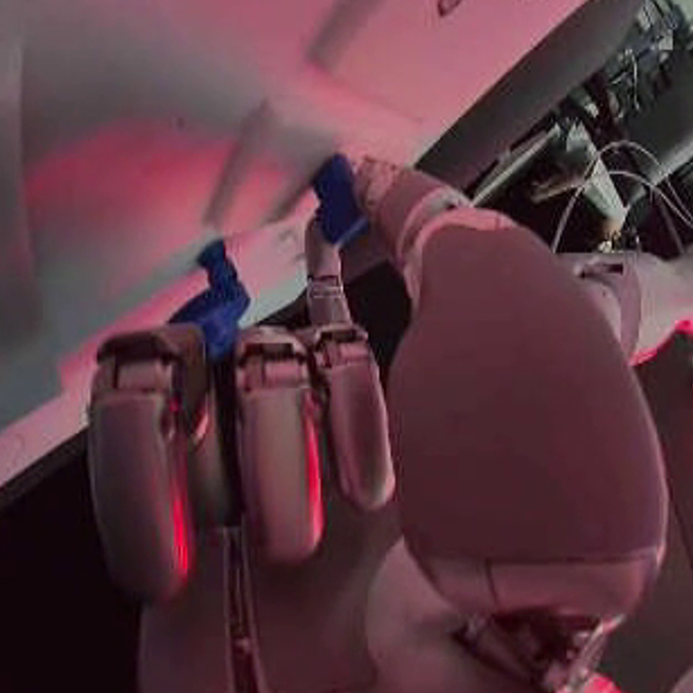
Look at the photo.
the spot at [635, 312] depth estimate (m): 0.202
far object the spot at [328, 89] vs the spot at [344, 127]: spot at [344, 127]
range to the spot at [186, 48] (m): 0.049
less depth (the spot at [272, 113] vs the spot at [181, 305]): spot at [272, 113]
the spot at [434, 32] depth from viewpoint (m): 0.083
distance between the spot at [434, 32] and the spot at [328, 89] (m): 0.044
